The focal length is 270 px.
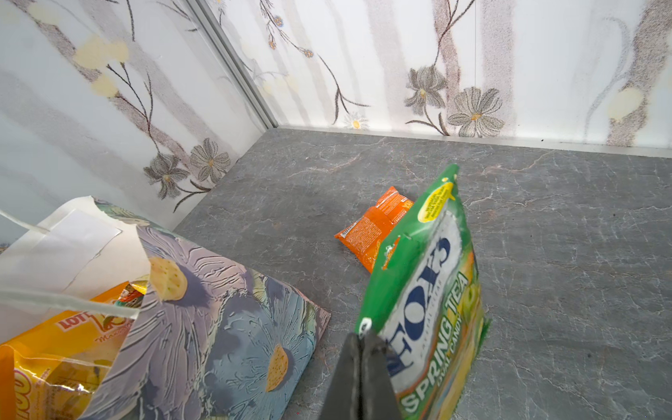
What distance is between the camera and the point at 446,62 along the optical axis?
44.6 cm

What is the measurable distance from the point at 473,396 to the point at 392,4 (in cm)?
52.8

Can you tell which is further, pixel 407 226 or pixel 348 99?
pixel 348 99

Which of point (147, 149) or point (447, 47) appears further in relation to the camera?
point (147, 149)

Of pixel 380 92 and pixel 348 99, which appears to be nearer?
pixel 380 92

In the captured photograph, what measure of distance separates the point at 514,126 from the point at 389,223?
0.29 metres

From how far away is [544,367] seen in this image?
10.41 inches

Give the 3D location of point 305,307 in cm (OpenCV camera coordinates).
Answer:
(-3.4, 10.9, 33.7)

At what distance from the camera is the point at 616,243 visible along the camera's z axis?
296 millimetres

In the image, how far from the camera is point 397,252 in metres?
0.10

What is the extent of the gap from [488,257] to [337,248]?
22.7cm

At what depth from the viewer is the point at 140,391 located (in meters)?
0.15

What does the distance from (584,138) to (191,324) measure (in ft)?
1.89

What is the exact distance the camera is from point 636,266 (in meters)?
0.28

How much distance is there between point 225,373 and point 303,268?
25.8 cm

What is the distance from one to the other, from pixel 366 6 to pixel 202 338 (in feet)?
1.68

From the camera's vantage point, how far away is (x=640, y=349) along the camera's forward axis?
241 millimetres

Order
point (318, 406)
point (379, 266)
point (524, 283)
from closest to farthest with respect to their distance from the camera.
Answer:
point (318, 406) < point (379, 266) < point (524, 283)

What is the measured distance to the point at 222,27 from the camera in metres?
0.67

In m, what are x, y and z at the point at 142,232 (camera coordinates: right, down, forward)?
(-0.125, 0.013, 0.190)

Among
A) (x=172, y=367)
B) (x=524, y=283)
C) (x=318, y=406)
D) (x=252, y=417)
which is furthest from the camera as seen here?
(x=524, y=283)

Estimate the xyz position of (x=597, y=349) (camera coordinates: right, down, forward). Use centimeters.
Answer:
(26.4, 13.2, 25.4)

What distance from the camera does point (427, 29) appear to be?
426 millimetres
